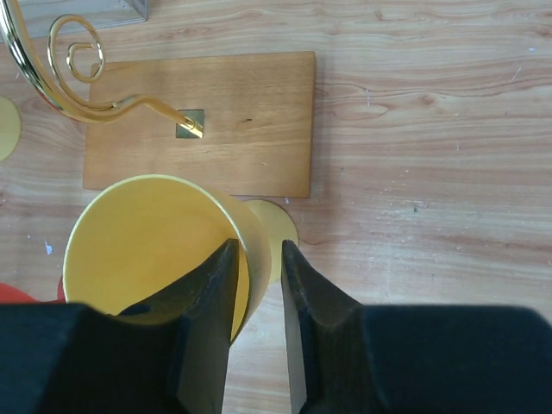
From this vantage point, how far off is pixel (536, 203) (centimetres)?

It's about 25.0 centimetres away.

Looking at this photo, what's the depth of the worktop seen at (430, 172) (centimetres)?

Approximately 26.7 centimetres.

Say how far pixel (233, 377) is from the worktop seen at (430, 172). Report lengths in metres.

Approximately 0.241 metres.

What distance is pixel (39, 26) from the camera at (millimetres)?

The depth is 342 millimetres.

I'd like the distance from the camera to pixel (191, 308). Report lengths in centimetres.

It's roughly 7.6 centimetres from the lens.

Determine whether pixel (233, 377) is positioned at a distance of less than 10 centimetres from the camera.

nope

